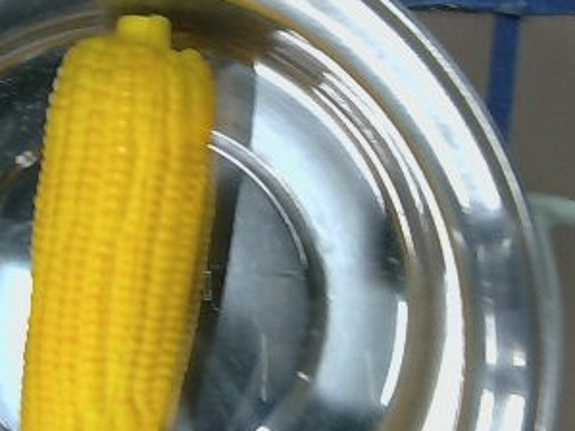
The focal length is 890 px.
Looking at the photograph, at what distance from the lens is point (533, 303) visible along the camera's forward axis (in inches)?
8.59

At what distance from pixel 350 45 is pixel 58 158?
86 millimetres

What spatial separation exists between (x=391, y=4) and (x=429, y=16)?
131 mm

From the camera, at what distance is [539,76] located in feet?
1.129

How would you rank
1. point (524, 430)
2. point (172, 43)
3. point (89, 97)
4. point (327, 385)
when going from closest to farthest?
point (524, 430) → point (89, 97) → point (172, 43) → point (327, 385)

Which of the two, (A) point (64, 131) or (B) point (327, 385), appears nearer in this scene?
(A) point (64, 131)

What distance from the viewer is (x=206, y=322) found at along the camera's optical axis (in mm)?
309

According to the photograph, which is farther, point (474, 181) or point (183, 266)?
point (183, 266)

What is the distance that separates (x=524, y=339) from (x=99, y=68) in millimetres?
131

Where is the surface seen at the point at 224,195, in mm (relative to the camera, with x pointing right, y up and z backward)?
(-22, 7, -307)

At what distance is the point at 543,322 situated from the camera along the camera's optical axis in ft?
0.711

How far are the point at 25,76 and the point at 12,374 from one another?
108 millimetres

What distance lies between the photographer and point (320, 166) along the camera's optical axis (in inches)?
11.44

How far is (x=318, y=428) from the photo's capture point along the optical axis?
11.66 inches

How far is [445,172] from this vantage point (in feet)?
0.737

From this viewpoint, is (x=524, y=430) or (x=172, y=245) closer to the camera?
(x=524, y=430)

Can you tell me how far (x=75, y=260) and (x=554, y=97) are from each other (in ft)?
0.649

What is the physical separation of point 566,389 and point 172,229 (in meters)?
0.183

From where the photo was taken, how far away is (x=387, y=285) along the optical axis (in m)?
0.288

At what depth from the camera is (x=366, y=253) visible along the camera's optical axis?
0.954 ft

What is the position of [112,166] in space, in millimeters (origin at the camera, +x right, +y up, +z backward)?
(-47, 13, -239)

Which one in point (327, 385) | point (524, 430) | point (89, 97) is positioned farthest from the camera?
point (327, 385)

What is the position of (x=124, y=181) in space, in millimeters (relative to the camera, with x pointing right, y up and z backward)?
(-44, 9, -239)
